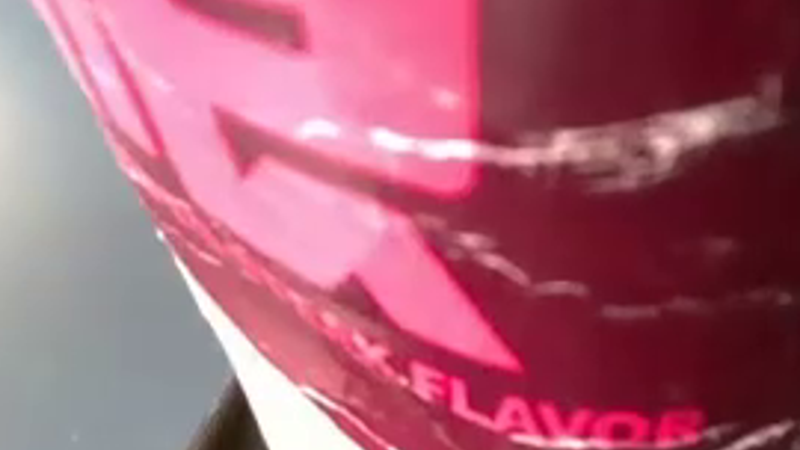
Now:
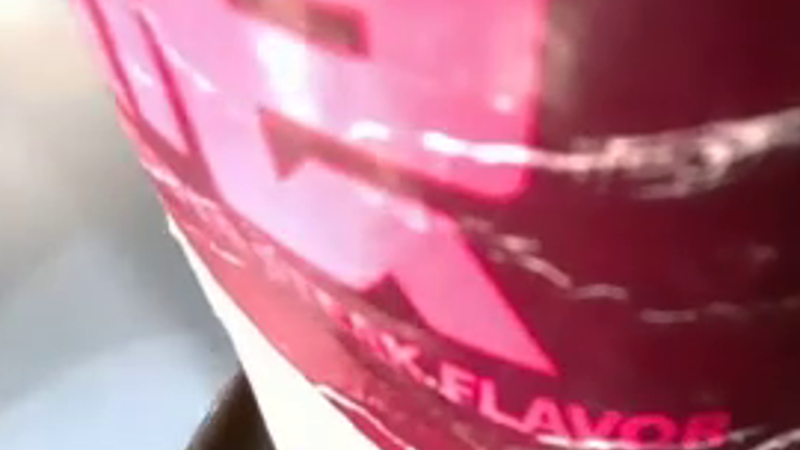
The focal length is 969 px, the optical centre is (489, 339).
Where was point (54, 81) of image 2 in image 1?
out of view
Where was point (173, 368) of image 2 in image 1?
out of view
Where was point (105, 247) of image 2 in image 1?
out of view
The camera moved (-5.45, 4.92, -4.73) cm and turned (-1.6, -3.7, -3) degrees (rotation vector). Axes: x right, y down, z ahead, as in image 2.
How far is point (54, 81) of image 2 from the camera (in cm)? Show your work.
Match in image 1: out of view, so can't triangulate
Depth ≈ 26.0 cm
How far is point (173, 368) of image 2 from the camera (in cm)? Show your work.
Match in image 1: out of view, so can't triangulate
Depth ≈ 20.7 cm
